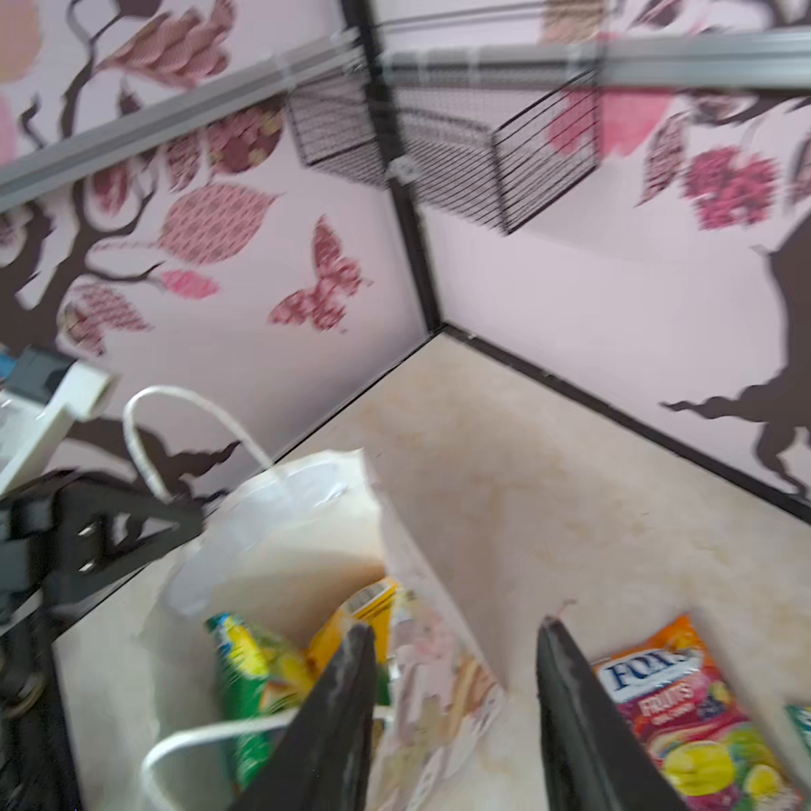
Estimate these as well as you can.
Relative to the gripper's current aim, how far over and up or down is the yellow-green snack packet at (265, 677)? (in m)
left: 0.118 metres / down: 0.186 metres
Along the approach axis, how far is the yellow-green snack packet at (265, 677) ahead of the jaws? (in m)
approx. 0.114 metres
